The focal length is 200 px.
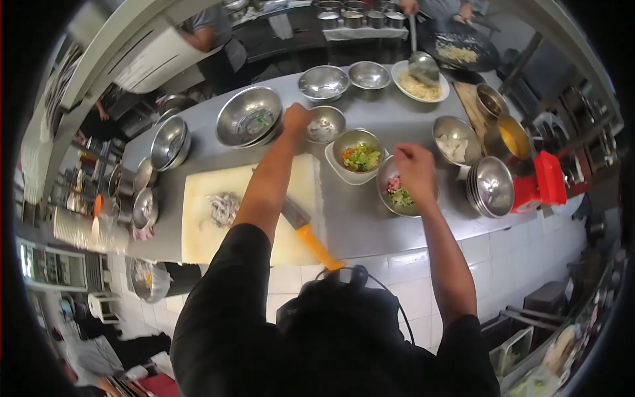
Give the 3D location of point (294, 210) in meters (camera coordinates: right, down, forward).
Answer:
(-0.070, 0.021, 0.493)

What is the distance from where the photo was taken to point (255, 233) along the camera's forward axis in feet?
0.842

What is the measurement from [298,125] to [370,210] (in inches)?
11.73

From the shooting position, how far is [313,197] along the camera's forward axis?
54.4 cm

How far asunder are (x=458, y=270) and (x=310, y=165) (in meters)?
0.447

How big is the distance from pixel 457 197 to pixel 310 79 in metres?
0.616

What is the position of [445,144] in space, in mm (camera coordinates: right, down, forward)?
(374, -177, 523)

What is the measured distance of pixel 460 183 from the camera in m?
0.550

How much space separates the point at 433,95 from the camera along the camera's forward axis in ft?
1.820

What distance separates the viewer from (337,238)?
568 mm

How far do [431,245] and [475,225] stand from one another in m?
0.303

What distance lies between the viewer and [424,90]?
0.544 metres

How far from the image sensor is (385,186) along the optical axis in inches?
20.69

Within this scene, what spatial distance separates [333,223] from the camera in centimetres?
57.2

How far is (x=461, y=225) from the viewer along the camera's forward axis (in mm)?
486

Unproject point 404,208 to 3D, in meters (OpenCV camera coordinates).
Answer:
(0.215, 0.018, 0.512)
